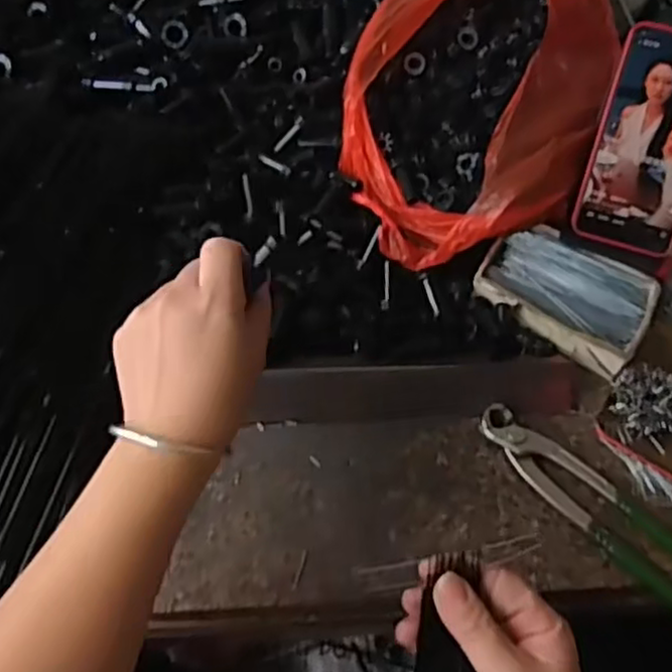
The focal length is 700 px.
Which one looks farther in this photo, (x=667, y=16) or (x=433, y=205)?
(x=667, y=16)

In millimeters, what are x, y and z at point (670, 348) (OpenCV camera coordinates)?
(270, 9, 544)

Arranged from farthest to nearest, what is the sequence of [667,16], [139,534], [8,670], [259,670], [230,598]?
[259,670]
[667,16]
[230,598]
[139,534]
[8,670]

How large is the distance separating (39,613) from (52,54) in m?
0.497

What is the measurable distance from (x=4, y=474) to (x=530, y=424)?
13.15 inches

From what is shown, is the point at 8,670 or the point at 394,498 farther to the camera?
the point at 394,498

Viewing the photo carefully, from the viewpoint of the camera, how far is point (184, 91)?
0.573 m

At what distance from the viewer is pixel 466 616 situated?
0.362 m

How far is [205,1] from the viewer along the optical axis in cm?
66.6

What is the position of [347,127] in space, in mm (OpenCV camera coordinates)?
(9, -165, 532)

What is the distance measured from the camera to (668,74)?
46.1cm

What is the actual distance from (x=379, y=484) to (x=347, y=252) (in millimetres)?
174

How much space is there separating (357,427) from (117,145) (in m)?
0.275

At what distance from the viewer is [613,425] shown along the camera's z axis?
499mm

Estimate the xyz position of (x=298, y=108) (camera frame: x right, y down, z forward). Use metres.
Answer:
(-0.030, -0.190, 0.562)

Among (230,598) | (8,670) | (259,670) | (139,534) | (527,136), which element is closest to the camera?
(8,670)

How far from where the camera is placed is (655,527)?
18.14 inches

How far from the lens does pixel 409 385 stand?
1.647 feet

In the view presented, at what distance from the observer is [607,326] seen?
1.699 feet

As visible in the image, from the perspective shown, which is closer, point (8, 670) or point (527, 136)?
point (8, 670)

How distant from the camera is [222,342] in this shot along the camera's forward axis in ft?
1.177

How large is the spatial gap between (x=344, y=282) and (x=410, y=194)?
0.084 m

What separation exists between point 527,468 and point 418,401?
0.086 m
